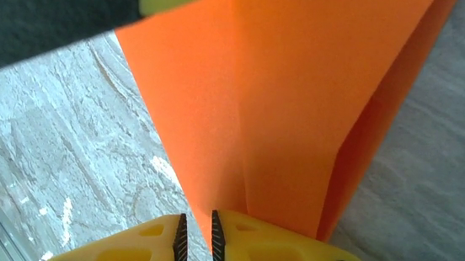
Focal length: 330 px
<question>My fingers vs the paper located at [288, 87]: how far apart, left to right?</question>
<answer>right by 20 mm</answer>
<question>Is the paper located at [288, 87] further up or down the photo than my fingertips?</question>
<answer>up</answer>
